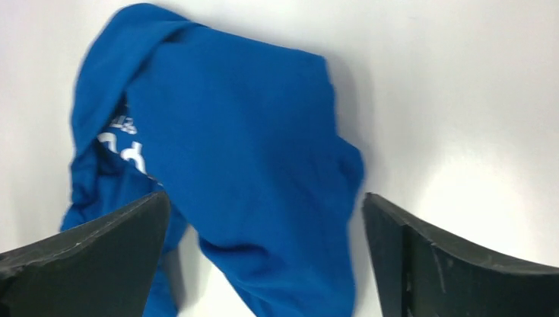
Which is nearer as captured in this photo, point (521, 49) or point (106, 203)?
point (521, 49)

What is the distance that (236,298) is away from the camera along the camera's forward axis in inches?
11.20

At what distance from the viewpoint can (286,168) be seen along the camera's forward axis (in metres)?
0.216

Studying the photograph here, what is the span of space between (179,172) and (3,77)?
320mm

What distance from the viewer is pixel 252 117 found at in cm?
22.0

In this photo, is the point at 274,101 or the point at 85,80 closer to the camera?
the point at 274,101

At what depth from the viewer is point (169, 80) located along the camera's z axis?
0.243 metres

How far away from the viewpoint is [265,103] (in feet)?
0.734

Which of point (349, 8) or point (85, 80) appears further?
point (85, 80)

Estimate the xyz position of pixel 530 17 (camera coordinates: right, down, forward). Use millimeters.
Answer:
(155, -86, 201)

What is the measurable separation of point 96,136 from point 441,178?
0.932 feet

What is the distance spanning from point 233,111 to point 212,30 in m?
0.078

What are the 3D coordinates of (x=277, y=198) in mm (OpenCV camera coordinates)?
(-1, 26, 213)

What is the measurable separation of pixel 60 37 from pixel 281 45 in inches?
10.21

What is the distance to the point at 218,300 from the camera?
291mm

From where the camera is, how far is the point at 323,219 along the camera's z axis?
0.719 feet

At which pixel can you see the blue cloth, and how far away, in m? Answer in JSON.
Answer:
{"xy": [246, 171], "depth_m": 0.217}

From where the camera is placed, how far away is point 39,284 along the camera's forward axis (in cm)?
6.9
